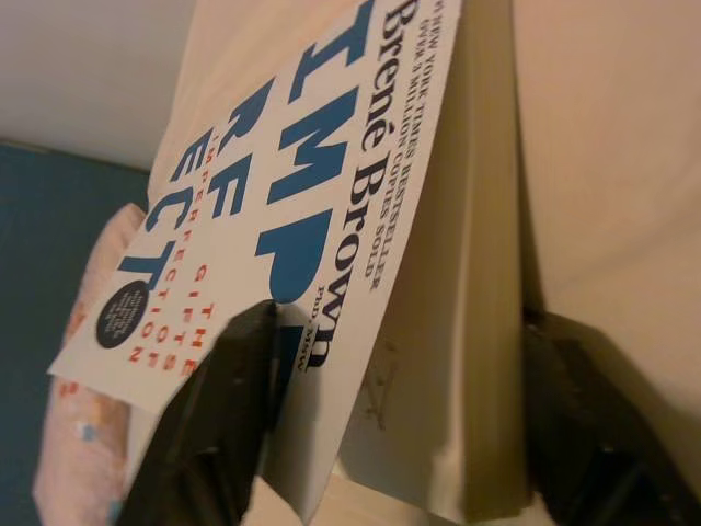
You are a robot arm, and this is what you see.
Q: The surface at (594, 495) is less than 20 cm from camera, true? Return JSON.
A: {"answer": true}
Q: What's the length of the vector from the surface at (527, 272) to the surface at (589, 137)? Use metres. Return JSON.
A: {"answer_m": 0.030}
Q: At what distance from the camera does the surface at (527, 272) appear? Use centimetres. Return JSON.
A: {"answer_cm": 9.7}
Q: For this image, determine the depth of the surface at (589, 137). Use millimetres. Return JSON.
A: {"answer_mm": 91}
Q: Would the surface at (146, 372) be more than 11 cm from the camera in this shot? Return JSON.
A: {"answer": true}
